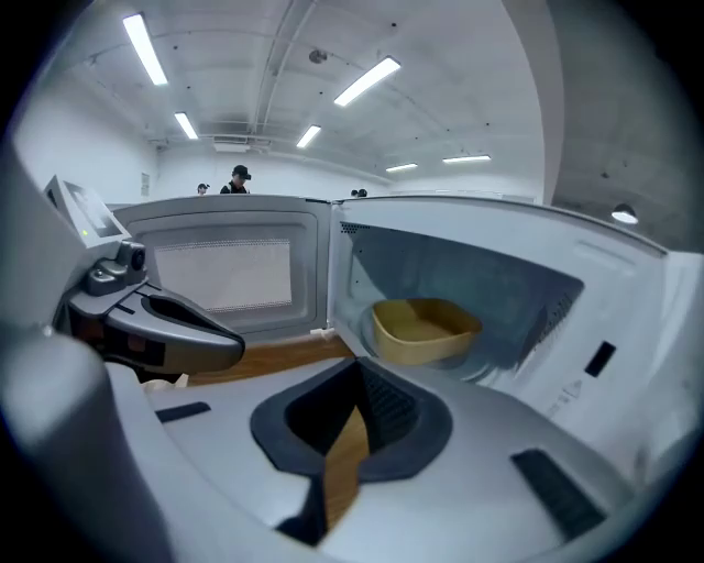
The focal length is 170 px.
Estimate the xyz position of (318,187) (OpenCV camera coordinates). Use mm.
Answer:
(-1197, -2764, 4779)

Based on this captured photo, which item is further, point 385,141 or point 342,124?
point 385,141

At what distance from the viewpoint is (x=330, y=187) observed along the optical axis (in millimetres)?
4931

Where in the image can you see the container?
(424, 331)

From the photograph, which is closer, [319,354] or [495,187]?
[319,354]

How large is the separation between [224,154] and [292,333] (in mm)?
5563

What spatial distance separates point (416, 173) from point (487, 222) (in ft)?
20.900

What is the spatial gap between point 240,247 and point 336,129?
5269 mm

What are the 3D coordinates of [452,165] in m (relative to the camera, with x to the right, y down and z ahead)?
(2.811, -3.230, 3.938)

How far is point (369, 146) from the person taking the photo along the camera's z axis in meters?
4.531

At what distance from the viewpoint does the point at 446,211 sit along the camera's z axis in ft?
0.365

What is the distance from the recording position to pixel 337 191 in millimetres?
5075

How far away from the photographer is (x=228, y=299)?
216mm

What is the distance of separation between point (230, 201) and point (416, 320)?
33.4 centimetres

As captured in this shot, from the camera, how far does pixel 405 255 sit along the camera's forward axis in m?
0.369

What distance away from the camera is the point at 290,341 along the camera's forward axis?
0.281 m

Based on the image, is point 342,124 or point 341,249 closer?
point 341,249

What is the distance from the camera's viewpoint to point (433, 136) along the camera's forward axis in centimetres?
342.9
